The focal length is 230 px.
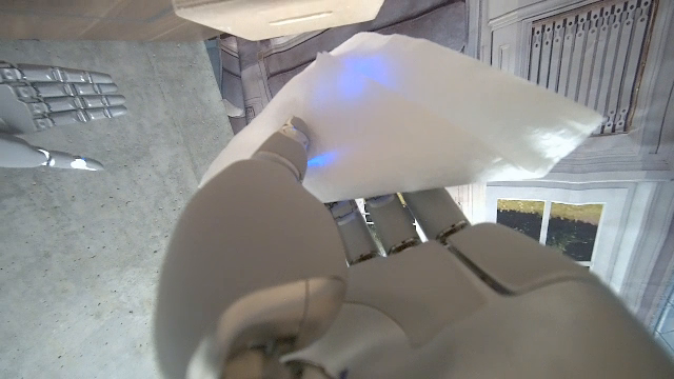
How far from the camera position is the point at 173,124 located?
30.09 inches

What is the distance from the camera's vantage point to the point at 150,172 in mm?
737

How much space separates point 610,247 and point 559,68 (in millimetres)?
346

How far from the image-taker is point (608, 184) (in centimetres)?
42.6

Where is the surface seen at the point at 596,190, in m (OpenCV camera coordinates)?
(0.489, -0.011, 0.435)

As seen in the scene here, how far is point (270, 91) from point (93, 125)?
48.2 cm

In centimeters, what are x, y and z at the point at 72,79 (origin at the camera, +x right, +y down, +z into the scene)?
(-40.4, -16.7, 36.3)

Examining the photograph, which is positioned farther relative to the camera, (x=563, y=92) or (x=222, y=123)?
(x=222, y=123)

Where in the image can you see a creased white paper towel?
[422,116]

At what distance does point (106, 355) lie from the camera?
0.711 m

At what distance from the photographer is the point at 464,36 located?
44.6 cm

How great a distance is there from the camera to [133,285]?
74.3cm

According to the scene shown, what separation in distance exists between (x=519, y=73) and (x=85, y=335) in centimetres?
121.4

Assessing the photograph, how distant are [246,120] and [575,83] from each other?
0.858 m

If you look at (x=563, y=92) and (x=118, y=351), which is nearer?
(x=563, y=92)

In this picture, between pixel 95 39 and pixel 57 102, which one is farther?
pixel 95 39

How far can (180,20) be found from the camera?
0.534m

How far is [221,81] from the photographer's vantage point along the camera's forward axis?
822 millimetres
